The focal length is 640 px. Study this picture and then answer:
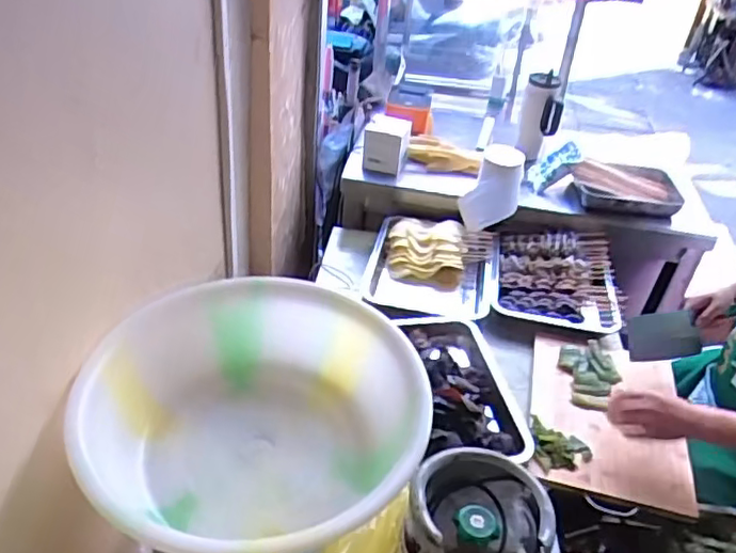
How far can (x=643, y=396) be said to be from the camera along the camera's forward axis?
111.1 centimetres

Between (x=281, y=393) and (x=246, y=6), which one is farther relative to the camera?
(x=246, y=6)

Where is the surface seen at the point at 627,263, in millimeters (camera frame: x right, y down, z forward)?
(602, -31, 1481)

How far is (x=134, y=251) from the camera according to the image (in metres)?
1.36

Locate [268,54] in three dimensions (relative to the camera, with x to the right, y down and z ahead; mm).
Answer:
(-189, -420, 1215)

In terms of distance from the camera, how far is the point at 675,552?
1014 millimetres

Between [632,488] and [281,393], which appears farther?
[632,488]

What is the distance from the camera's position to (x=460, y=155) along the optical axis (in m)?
1.70

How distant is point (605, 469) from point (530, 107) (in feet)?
3.25

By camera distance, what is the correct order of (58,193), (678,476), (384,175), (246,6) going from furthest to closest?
(384,175) > (58,193) > (246,6) > (678,476)

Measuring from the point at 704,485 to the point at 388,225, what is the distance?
864 millimetres

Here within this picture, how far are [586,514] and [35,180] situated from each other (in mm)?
1165

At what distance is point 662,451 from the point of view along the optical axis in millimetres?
1024

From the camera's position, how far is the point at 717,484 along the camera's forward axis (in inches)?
40.91

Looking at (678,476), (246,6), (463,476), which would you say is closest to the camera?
(463,476)

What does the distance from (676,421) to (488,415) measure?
0.995 ft

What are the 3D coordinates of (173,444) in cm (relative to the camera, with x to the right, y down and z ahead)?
(-24.3, 21.0, 80.0)

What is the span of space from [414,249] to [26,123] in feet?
2.77

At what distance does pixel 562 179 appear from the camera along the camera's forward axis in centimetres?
161.6

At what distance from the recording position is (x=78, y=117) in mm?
1212

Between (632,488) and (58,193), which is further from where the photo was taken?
(58,193)

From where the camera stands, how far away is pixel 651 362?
1227mm

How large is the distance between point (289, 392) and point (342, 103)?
1.20 meters
